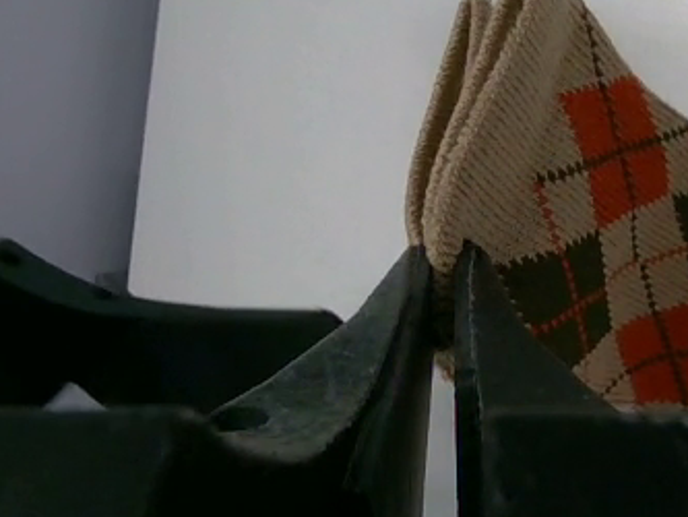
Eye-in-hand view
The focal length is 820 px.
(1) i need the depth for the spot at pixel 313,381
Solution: 0.091 meters
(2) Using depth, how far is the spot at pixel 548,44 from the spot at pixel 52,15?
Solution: 0.504 meters
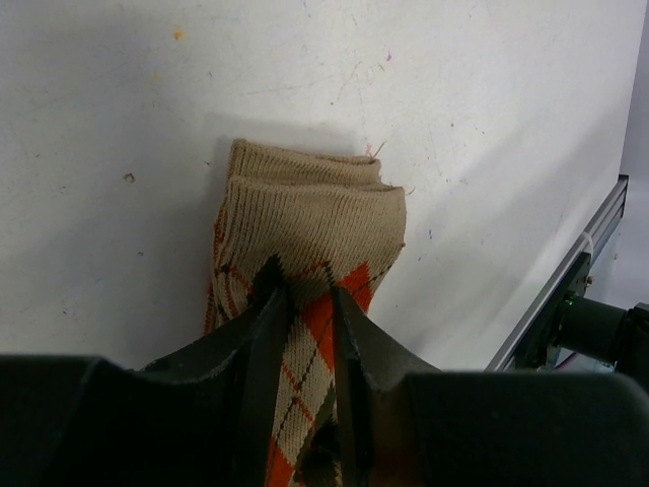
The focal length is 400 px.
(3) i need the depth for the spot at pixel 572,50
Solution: 0.325 meters
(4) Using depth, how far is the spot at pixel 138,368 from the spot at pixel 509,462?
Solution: 0.126 meters
